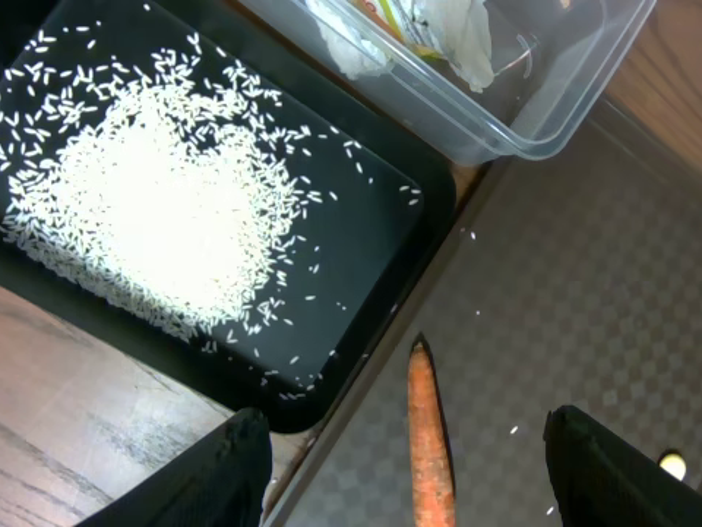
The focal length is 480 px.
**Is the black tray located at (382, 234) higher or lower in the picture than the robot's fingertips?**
The black tray located at (382, 234) is higher in the picture.

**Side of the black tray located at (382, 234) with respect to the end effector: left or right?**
That's left.

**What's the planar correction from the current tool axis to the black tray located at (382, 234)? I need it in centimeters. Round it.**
Go 1cm left and 5cm down.

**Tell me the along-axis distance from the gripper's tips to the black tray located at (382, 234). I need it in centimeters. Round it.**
Around 23cm to go.

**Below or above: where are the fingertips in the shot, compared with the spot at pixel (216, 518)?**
In the shot, the fingertips are above the spot at pixel (216, 518).

